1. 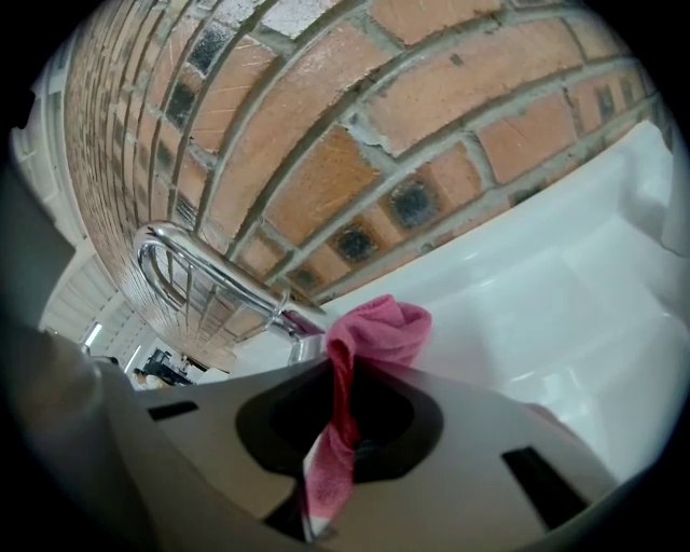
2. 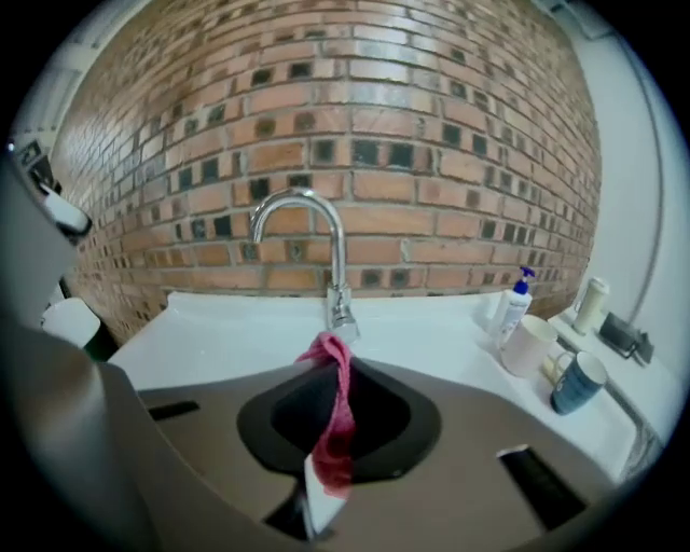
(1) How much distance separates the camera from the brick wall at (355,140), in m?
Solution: Somewhere near 0.243 m.
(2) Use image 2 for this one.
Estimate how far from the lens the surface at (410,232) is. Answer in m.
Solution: About 0.312 m from the camera.
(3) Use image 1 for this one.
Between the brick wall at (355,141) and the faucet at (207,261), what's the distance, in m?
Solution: The distance is about 0.144 m.
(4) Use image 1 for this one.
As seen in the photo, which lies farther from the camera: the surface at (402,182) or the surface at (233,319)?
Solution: The surface at (233,319), I'd say.
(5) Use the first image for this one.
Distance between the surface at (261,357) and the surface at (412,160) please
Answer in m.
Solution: The distance is about 0.449 m.
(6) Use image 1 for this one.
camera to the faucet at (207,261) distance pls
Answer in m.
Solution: Maybe 0.104 m.
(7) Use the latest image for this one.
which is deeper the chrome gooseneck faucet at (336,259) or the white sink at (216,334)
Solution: The white sink is the more distant one.
